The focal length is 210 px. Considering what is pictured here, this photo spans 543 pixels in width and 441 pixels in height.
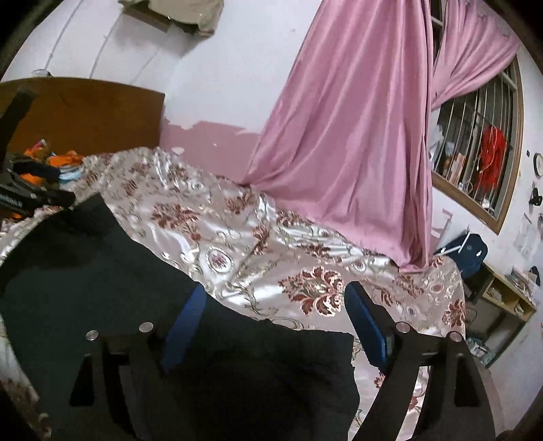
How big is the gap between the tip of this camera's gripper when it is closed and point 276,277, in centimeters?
34.6

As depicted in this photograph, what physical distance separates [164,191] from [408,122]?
1.21 m

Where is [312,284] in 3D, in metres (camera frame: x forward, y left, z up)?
(0.439, -0.084, -0.121)

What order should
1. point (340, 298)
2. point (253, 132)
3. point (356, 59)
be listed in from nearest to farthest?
point (340, 298), point (356, 59), point (253, 132)

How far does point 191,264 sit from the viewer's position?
445 millimetres

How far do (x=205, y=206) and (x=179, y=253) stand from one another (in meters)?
0.25

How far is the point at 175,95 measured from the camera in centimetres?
116.7

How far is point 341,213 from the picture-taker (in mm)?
1035

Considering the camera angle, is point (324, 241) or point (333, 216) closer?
point (324, 241)

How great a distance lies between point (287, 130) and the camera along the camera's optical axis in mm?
958

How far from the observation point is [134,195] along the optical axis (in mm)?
687

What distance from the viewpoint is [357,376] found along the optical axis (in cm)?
25.8

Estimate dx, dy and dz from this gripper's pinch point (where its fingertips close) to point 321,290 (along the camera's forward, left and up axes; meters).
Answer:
(0.294, -0.101, -0.094)

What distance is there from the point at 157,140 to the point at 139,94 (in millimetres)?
401

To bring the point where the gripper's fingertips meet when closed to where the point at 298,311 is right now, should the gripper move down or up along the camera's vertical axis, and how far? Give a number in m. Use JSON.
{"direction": "down", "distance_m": 0.120}

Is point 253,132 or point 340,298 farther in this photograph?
point 253,132

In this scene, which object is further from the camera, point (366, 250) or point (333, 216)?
point (333, 216)

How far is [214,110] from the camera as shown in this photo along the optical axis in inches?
45.14

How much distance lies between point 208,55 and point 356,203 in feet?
4.50

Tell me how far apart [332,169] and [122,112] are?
1.27 meters

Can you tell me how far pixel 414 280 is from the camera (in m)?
0.79

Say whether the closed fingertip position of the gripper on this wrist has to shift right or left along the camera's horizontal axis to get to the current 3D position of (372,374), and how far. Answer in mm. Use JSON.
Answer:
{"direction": "right", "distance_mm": 170}

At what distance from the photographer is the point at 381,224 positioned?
0.96 m

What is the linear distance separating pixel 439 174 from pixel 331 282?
104.6 cm

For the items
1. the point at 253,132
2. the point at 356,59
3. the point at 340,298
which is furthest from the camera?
the point at 253,132

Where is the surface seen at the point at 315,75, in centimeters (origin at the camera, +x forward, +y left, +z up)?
(82.9, -20.9, 76.9)

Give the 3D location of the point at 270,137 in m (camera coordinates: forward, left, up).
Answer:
(0.965, 0.013, 0.448)
